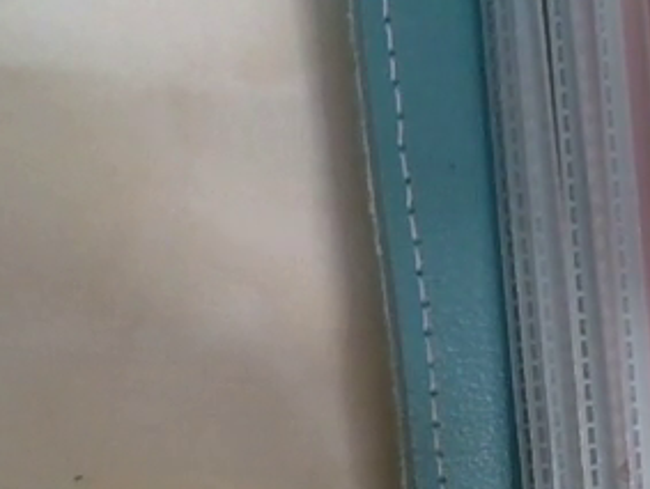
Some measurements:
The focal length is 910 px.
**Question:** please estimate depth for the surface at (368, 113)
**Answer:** 8.4 cm

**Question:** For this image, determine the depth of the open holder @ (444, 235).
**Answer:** 8.3 cm

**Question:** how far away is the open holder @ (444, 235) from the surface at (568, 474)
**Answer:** 2.5 cm

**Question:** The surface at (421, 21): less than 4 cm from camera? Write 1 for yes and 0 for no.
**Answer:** 0

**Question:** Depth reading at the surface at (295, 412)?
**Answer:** 9.0 cm

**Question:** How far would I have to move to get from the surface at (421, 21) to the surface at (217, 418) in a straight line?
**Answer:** 4.2 cm

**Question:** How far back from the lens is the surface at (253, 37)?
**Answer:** 9.0 cm

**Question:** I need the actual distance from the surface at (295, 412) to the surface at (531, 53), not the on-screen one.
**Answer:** 4.1 cm

